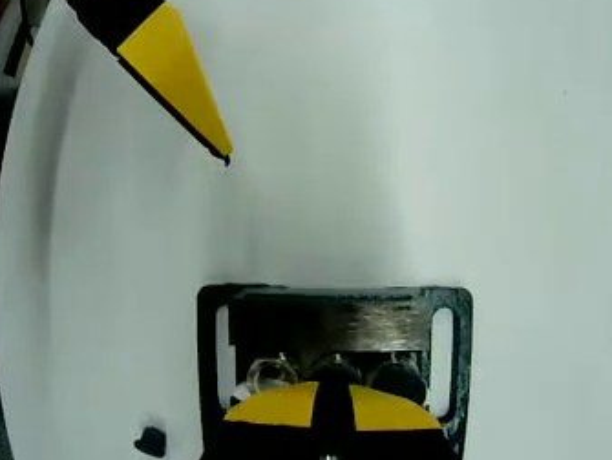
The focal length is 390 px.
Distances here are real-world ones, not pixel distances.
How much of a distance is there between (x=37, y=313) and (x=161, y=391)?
0.104m

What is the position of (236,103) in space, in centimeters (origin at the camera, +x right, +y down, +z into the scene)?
(-3.9, -7.0, 20.6)

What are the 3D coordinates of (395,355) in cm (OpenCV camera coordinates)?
(3.4, 4.9, 14.2)

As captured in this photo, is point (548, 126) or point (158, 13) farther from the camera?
point (548, 126)

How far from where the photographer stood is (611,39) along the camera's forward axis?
182 millimetres

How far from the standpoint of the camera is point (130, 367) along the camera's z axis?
19.9 cm

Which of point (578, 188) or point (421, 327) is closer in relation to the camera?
point (421, 327)

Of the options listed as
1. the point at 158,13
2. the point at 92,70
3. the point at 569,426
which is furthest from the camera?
the point at 92,70

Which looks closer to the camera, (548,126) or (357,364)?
(357,364)

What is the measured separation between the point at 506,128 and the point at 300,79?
0.118 m

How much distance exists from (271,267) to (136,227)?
82mm

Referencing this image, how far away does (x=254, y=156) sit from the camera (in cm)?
20.2

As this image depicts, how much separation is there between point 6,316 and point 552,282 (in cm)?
35.1

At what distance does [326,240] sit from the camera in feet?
0.634

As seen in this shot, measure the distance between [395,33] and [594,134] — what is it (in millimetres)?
136

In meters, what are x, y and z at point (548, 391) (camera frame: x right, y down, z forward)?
(0.132, 0.092, 0.171)

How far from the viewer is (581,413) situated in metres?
0.166

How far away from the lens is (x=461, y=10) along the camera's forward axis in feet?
0.645

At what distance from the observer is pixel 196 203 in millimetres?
203

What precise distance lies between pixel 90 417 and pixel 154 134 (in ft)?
0.600

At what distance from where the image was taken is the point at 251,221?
19.9cm

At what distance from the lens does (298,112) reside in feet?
0.662

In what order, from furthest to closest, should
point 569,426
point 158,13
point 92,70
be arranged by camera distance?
1. point 92,70
2. point 569,426
3. point 158,13
